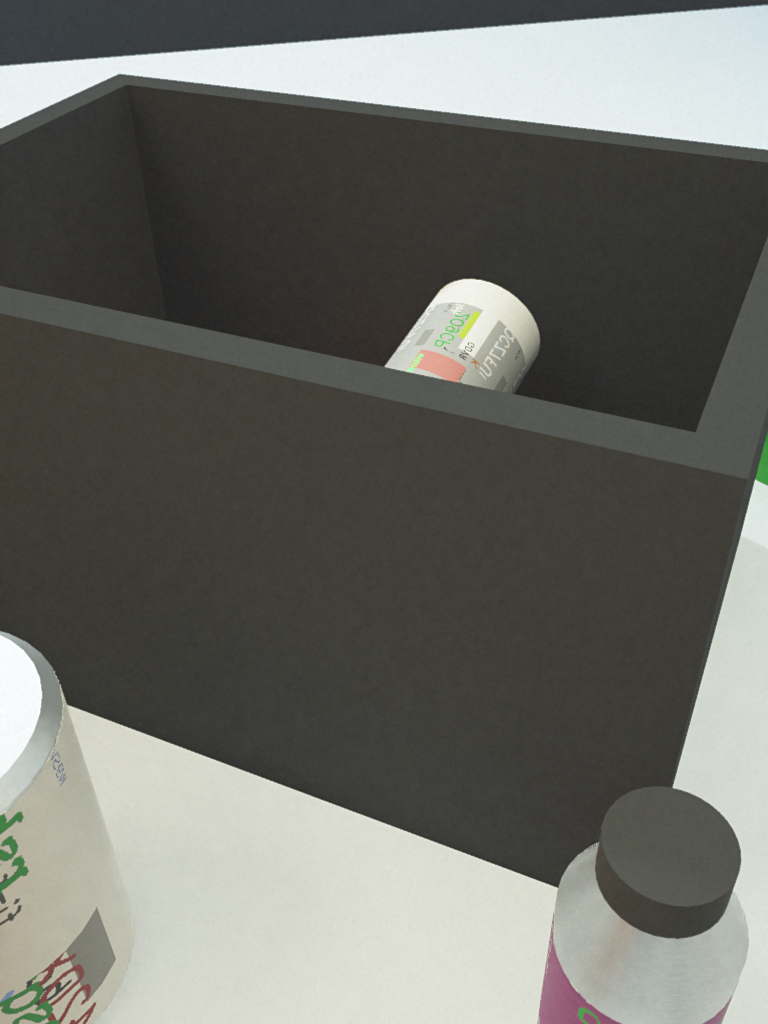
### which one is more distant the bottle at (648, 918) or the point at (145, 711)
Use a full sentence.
Of the bottle at (648, 918) and the point at (145, 711), the more remote from the camera is the point at (145, 711).

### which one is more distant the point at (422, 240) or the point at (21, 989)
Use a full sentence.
Of the point at (422, 240) and the point at (21, 989), the more remote from the camera is the point at (422, 240).

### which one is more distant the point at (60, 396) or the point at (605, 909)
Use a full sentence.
Of the point at (60, 396) and the point at (605, 909), the more remote from the camera is the point at (60, 396).

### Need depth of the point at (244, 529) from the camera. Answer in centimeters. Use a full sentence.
From the lens, the point at (244, 529) is about 28.5 cm away.

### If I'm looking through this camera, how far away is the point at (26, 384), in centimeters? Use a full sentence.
Measured from the camera, the point at (26, 384) is 28.8 cm away.

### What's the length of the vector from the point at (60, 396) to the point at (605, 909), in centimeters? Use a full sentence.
The direct distance between the point at (60, 396) and the point at (605, 909) works out to 19.4 cm.

